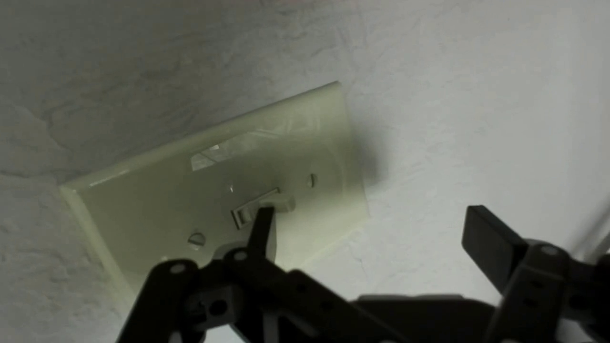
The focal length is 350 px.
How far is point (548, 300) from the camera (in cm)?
8.6
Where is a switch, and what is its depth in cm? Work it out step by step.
Location: (248, 190)
Opposite edges: (99, 258), (357, 160)
Apparent size = √((357 − 99)² + (258 − 160)²) = 276 px
True size ≈ 12.5 cm
Depth = focal length × true size ÷ apparent size = 350 × 12.5 ÷ 276 = 15.9 cm
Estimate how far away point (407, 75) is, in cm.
20.1
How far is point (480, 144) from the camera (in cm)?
25.5
